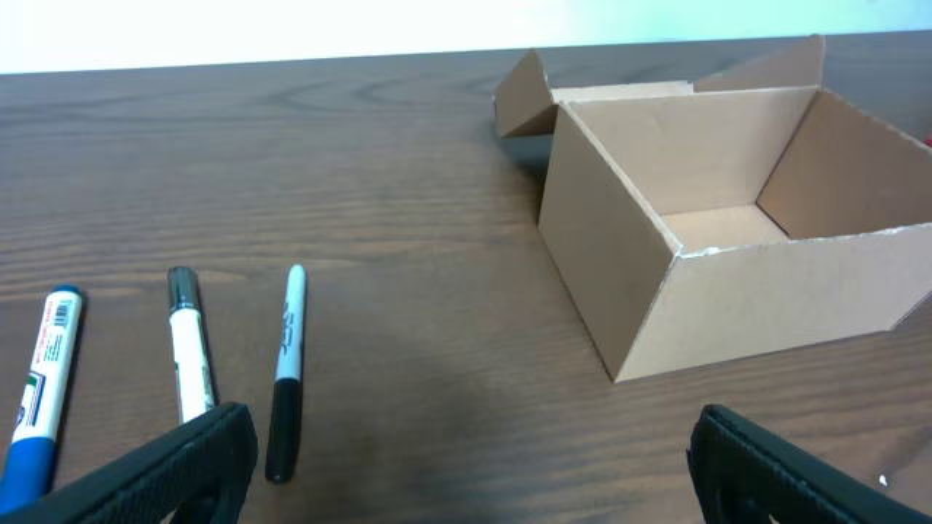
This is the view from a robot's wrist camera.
(1) Lateral shift needed to align the end effector with the blue-capped marker at (x=31, y=457), in centimetres? No need to be exact.
Solution: 19 centimetres to the left
(2) For the gripper to line up with the blue-capped marker at (x=31, y=457), what vertical move in the gripper frame is needed, in centimetres? No need to be exact.
Solution: 10 centimetres down
(3) left or right for the white marker at (x=289, y=392)
Solution: left
(4) Is the box at (x=736, y=210) positioned less than 70 centimetres from the arm's fingertips?
Solution: yes
